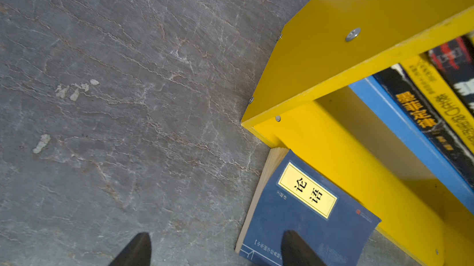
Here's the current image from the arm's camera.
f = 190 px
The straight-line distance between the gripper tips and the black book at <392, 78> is 6 in.
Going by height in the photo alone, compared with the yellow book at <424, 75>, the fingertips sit lower.
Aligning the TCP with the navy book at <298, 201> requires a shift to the right.
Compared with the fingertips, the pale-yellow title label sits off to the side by 4 in right.
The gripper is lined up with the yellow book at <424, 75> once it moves 5 in right and 3 in up.
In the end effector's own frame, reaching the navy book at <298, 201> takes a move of 4 in right, 4 in down and 5 in forward.
